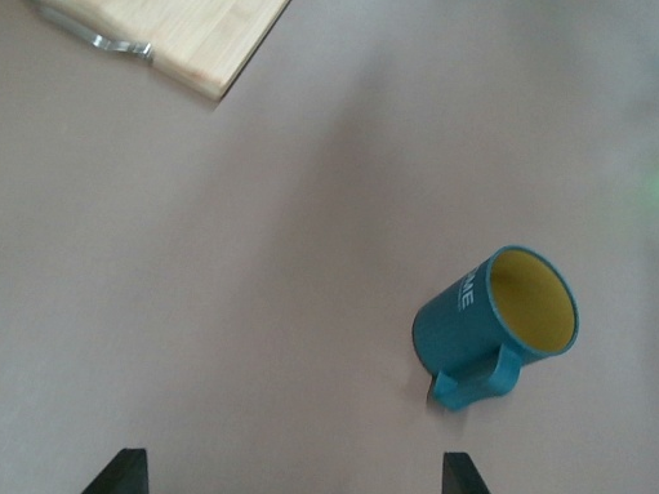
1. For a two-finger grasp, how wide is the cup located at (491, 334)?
0.073 m.
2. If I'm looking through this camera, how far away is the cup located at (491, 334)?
0.325 m.
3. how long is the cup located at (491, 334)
0.117 m.
